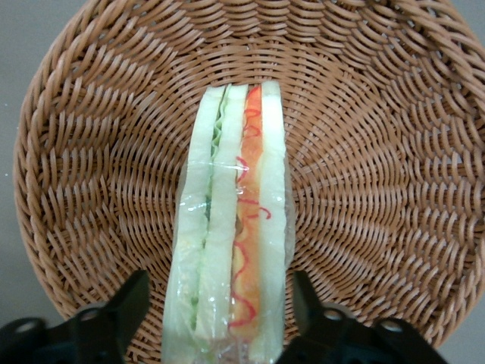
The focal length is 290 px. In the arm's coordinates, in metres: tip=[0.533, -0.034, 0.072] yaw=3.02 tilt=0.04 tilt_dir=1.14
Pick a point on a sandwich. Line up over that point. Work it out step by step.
Sandwich: at (231, 258)
Where the gripper would land: (222, 280)
Error right in the image ≈ 0.008 m
Error up in the image ≈ 0.029 m
Image right, in the arm's axes = (cos(yaw), sin(yaw)) = (cos(3.02), sin(3.02)) = (-0.993, 0.121)
Image up, in the arm's axes = (-sin(yaw), cos(yaw)) = (-0.121, -0.993)
Move = error right × image right + error up × image up = 0.008 × (-0.993, 0.121) + 0.029 × (-0.121, -0.993) = (-0.011, -0.028) m
Goal = tip + move = (0.533, -0.034) + (-0.011, -0.028) = (0.522, -0.062) m
Distance to move = √((-0.011)² + (-0.028)²) = 0.030 m
Lined up to begin with (within 0.02 m)? 0.030 ≥ 0.02, so no
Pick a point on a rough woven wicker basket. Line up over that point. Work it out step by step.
Rough woven wicker basket: at (379, 174)
Where the gripper would land: (222, 280)
Error right in the image ≈ 0.107 m
Error up in the image ≈ 0.049 m
Image right, in the arm's axes = (cos(yaw), sin(yaw)) = (cos(3.02), sin(3.02)) = (-0.993, 0.121)
Image up, in the arm's axes = (-sin(yaw), cos(yaw)) = (-0.121, -0.993)
Move = error right × image right + error up × image up = 0.107 × (-0.993, 0.121) + 0.049 × (-0.121, -0.993) = (-0.112, -0.036) m
Goal = tip + move = (0.533, -0.034) + (-0.112, -0.036) = (0.421, -0.070) m
Distance to move = √((-0.112)² + (-0.036)²) = 0.118 m
Lined up to begin with (within 0.02 m)? 0.118 ≥ 0.02, so no
